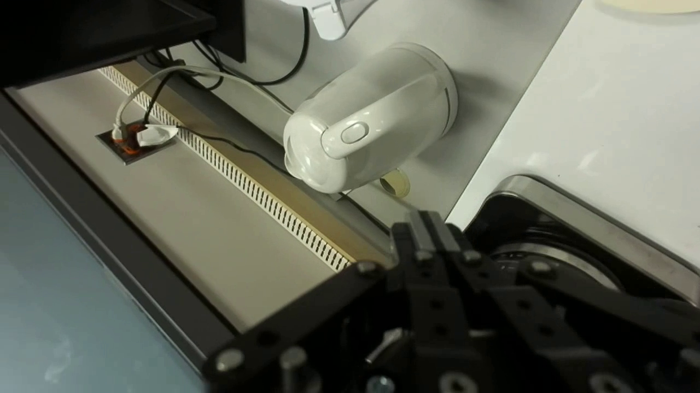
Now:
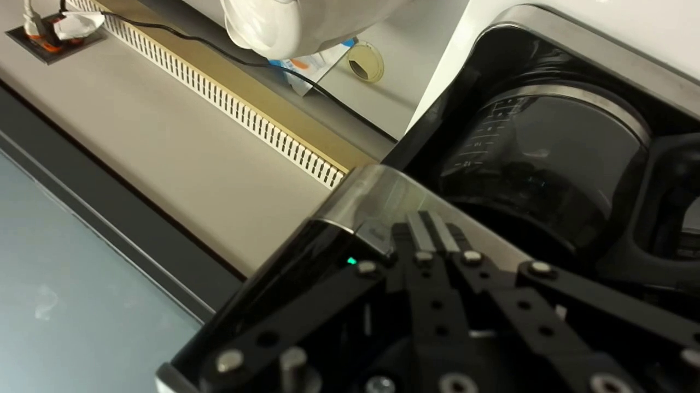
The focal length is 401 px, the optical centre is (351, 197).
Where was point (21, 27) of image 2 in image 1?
[108, 132]
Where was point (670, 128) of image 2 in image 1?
[641, 289]
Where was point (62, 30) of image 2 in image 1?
[142, 139]
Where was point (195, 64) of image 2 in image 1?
[247, 171]
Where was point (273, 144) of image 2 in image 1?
[309, 245]
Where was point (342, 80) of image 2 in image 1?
[372, 193]
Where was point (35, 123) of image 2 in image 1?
[109, 214]
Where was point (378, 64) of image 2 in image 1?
[405, 183]
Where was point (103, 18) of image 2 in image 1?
[177, 130]
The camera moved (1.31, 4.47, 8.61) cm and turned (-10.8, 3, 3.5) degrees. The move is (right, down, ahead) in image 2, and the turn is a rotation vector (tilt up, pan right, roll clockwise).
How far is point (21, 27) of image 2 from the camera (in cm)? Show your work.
In image 1: (108, 132)
Lens distortion: small
With the camera's turn undone = (108, 132) rotated by (10.8, -3, -3.5) degrees = (59, 64)
Shift in x = 59 - 21 = 38 px
Pixels from centre = 59 - 351 = -292 px
Depth = (focal length * move right - pixels from centre * move ahead) / shift = (401 * 1.31 - (-292) * 8.61) / 38 = (525.31 - (-2514.12)) / 38 = 3039.43 / 38 = 80.0 cm
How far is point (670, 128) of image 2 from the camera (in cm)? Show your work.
In image 1: (641, 289)
Lens distortion: small
With the camera's turn undone = (641, 289) rotated by (10.8, -3, -3.5) degrees = (607, 194)
Shift in y = 194 - 128 = 66 px
Pixels from centre = 194 - 197 = -3 px
Depth = (focal length * move down - pixels from centre * move ahead) / shift = (401 * 4.47 - (-3) * 8.61) / 66 = (1792.47 - (-25.83)) / 66 = 1818.3 / 66 = 27.6 cm
